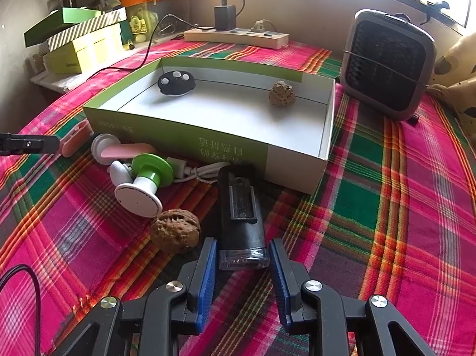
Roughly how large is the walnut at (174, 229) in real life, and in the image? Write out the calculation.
Physical span ≈ 2.5 cm
Edges: (171, 209), (178, 253)
Apparent span = √((178 − 171)² + (253 − 209)²) = 45 px
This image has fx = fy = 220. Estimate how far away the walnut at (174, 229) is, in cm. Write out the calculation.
Depth = focal length × physical span ÷ apparent span = 220 × 2.5 ÷ 45 = 12.2 cm
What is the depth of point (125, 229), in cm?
13.7
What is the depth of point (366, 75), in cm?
21.7
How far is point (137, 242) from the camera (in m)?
0.131
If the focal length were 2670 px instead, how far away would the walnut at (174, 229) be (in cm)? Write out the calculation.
Depth = focal length × physical span ÷ apparent span = 2670 × 2.5 ÷ 45 = 148.3 cm
